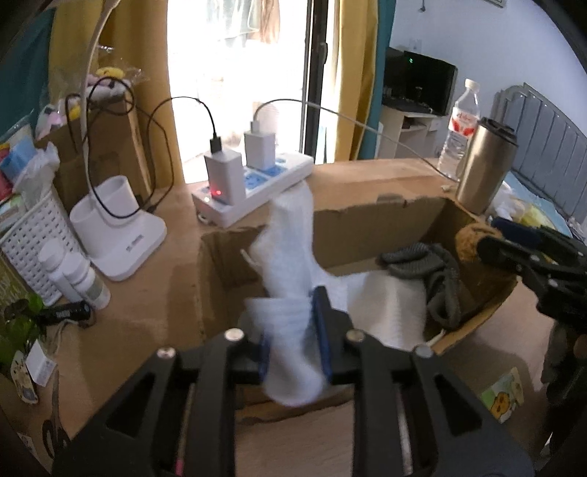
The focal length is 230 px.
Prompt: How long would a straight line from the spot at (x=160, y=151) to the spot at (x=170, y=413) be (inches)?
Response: 16.3 in

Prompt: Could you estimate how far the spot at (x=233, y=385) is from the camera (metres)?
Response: 0.063 m

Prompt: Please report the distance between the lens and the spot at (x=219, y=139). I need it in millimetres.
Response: 226 mm

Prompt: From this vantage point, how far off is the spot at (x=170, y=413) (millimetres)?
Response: 45 mm

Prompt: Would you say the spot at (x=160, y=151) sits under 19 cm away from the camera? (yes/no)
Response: no

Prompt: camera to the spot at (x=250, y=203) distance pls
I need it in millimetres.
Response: 275 mm

